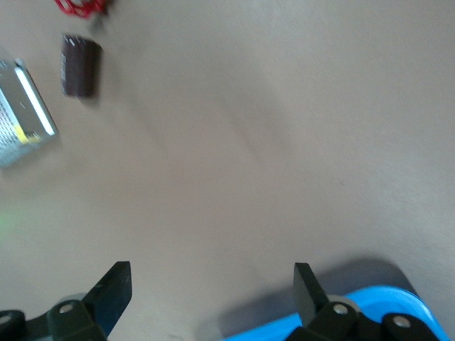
Query: how far to the dark cylindrical capacitor at (x=79, y=65) from gripper tips in each direction
In millimetres, please.
Result: To touch the dark cylindrical capacitor at (x=79, y=65), the robot must shift its gripper 148 millimetres to the left, 164 millimetres up and 138 millimetres forward.
